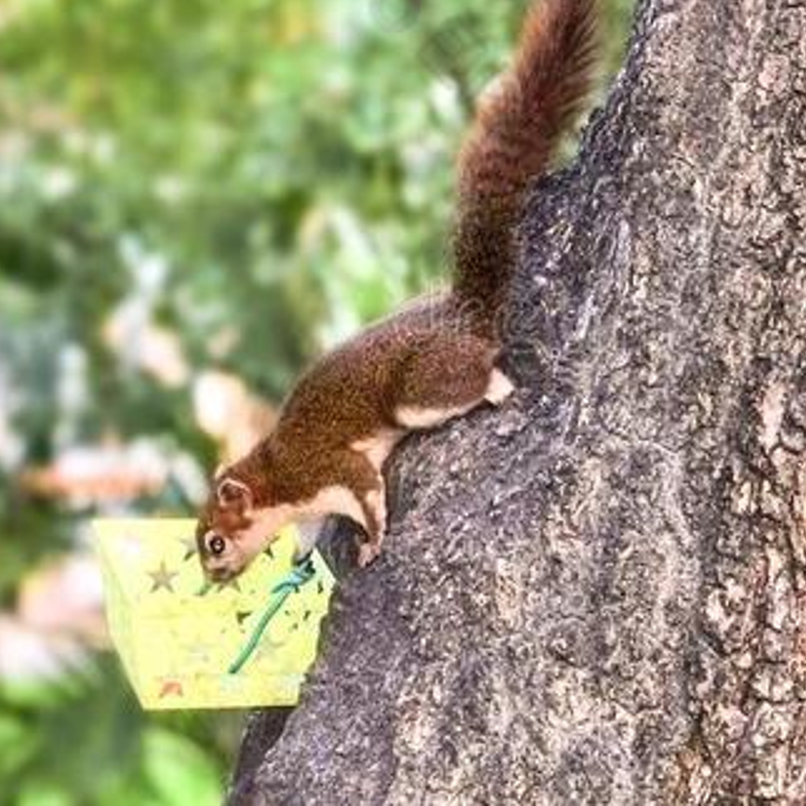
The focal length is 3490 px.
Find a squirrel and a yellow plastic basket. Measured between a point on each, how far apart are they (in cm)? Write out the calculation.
Squirrel: pixel (426, 329), depth ≈ 182.3 cm
Yellow plastic basket: pixel (204, 619), depth ≈ 175.2 cm
Offset in the image plane ≈ 18.0 cm
Depth offset = 182.3 - 175.2 = 7.1 cm
Straight-line distance = sqrt(offset in the image plane^2 + depth offset^2) = sqrt(18.0^2 + 7.1^2) = 19.3 cm
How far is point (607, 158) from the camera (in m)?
1.669
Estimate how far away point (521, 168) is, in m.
1.783
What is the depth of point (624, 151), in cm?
165.2
